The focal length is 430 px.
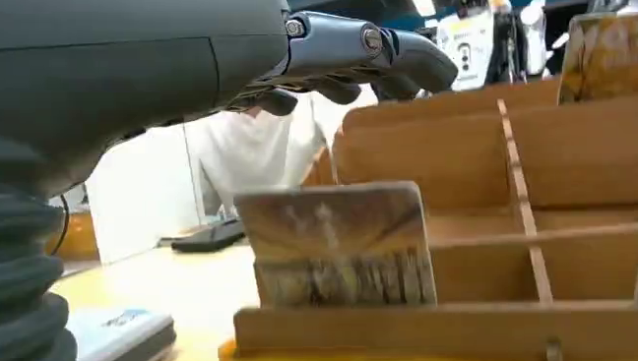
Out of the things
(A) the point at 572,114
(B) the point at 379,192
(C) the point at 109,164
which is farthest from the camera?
(C) the point at 109,164

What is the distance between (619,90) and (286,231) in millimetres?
181

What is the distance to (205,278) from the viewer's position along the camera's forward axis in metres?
0.462

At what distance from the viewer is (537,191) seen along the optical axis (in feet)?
0.717

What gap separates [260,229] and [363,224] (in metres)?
0.032

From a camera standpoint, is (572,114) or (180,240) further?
(180,240)

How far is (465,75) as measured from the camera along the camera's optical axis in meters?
1.906

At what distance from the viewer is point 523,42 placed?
1.792m

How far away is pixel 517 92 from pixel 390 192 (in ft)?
0.531

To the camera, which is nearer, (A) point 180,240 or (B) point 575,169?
(B) point 575,169

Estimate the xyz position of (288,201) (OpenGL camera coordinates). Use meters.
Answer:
(-0.008, -0.006, -0.121)

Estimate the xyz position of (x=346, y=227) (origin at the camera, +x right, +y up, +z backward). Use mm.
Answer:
(8, -13, -120)

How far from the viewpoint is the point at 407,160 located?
24.1cm

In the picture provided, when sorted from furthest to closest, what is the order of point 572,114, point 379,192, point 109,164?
point 109,164 > point 572,114 > point 379,192

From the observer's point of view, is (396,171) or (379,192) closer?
(379,192)

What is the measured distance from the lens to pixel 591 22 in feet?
0.600

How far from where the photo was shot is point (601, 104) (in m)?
0.198

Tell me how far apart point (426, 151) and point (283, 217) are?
134 millimetres

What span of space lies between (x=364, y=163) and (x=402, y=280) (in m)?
0.135

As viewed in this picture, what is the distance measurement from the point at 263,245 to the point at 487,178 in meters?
0.145

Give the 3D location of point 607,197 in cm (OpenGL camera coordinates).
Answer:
(14.6, -0.8, -20.7)

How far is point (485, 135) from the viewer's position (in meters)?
0.221

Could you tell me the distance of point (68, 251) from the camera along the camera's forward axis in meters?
0.622
